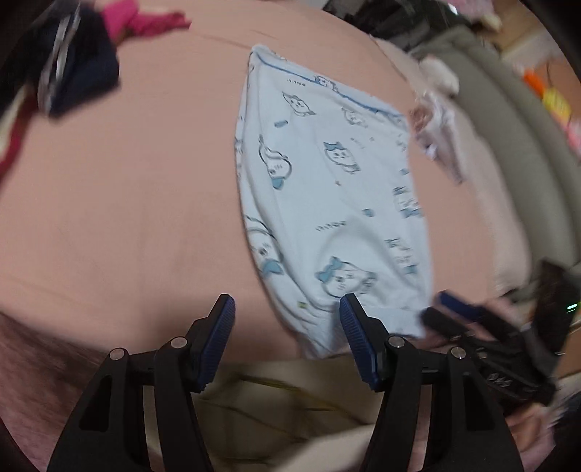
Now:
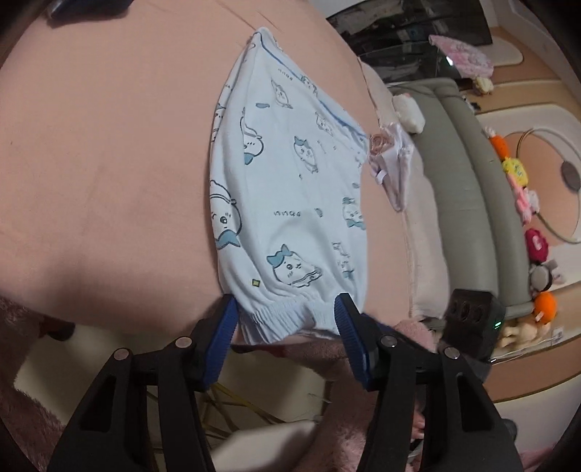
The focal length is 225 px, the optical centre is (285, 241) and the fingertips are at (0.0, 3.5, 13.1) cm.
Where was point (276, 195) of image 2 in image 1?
[315, 210]
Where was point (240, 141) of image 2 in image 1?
[263, 171]
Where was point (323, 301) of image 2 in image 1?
[383, 305]
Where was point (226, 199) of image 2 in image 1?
[262, 230]
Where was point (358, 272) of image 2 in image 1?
[423, 263]
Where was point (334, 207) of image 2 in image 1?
[385, 202]
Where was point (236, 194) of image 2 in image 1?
[270, 224]
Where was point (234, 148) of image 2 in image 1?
[258, 180]
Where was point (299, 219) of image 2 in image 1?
[345, 227]
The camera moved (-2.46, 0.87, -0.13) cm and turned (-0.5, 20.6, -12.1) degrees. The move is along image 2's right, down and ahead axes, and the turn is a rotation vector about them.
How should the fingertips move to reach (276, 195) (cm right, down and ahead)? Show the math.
Same point in image 1: (315, 210)
Lens distortion: small
With the camera's turn undone = (315, 210) rotated by (0.5, -20.6, 12.1) degrees = (240, 206)
Parallax in x = 240 - 276 = -36 px
Pixels from centre = 240 - 285 = -45 px
Depth = (focal length · move right - pixels from centre · move ahead) / parallax = (225 · (-2.46) - (-45) · (-0.13)) / (-36) = (-553.5 - 5.85) / (-36) = -559.35 / (-36) = 15.5 cm
Right of the camera = (x - centre x) · depth / focal length = (276 - 285) · 15.5 / 225 = -0.6 cm
Down from the camera = (y - centre y) · depth / focal length = (195 - 241) · 15.5 / 225 = -3.2 cm
Offset = (right, down, depth) - fingertips = (-0.6, -3.2, 15.5) - (0.0, 3.5, 13.1) = (-0.6, -6.7, 2.4) cm
Between the fingers? no
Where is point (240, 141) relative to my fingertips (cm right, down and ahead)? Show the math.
Same point in image 1: (263, 171)
Lens distortion: too large to triangulate
Depth ≈ 13.2 cm
Right of the camera ≈ -2.9 cm
Down from the camera ≈ -6.4 cm
Offset = (right, down, depth) - fingertips = (-2.9, -6.4, 13.2) - (0.0, 3.5, 13.1) = (-2.9, -9.9, 0.1) cm
Between the fingers? no
